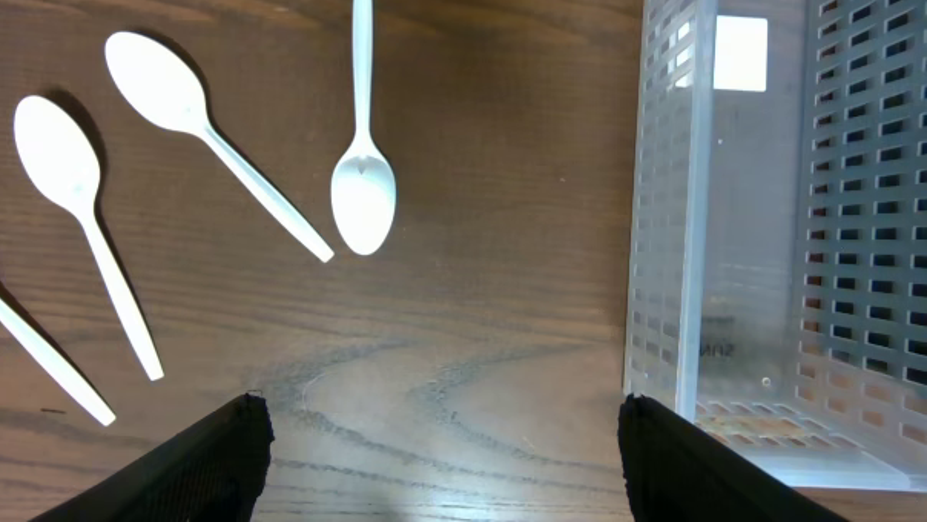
How much space is there between your fingertips and the spoon at (157,83)? Report lengths in cm.
=> 27.7
how much further forward from fingertips to the white basket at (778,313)
Report lengths in cm.
=> 18.7
left/right distance from the fingertips to the white basket
Report lengths in cm. Positive means right.
=> 21.1
